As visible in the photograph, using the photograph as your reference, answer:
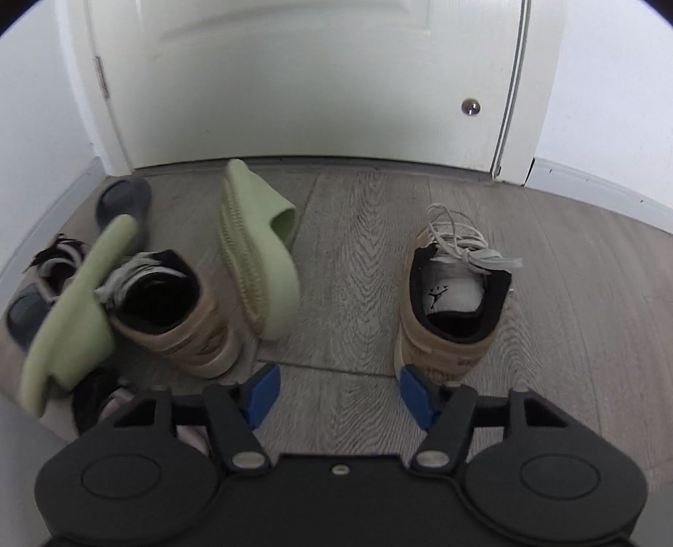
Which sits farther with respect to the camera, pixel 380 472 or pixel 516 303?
pixel 516 303

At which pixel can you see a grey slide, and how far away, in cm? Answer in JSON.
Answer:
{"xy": [124, 202], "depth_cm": 45.0}

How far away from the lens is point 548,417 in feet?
0.247

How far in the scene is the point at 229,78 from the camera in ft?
1.419

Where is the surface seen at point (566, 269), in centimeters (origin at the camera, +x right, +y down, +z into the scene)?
(33.6, -3.3, 37.5)

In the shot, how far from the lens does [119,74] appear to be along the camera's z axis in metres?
0.400

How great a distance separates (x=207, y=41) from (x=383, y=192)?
42.7cm

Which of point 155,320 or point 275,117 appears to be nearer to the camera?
point 155,320

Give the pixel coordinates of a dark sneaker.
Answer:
(101,400)

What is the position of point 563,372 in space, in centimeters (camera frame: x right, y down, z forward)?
(24.8, 9.1, 27.4)

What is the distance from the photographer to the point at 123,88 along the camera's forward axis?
430 millimetres

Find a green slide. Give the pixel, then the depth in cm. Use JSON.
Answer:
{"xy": [257, 253], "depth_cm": 27.0}

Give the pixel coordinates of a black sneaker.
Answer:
(55, 261)

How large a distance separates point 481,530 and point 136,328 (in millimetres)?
285

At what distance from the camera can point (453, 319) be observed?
0.794 ft

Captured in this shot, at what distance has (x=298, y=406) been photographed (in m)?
0.267

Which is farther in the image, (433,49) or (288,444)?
(433,49)

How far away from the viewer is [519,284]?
0.360 m

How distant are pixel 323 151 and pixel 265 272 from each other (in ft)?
1.208

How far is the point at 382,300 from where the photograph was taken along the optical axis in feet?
1.145

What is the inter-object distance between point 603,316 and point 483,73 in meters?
0.412
